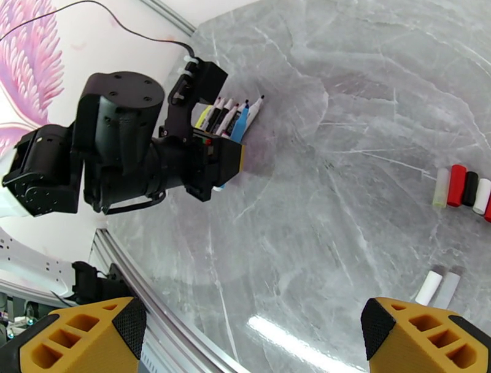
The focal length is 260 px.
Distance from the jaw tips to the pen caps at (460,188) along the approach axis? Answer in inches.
About 4.0 in, forward only.
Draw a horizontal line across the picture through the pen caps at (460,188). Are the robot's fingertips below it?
Yes.
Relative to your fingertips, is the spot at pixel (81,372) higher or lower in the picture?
In the picture, the spot at pixel (81,372) appears lower than the fingertips.
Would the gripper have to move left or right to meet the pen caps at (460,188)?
Should be right.
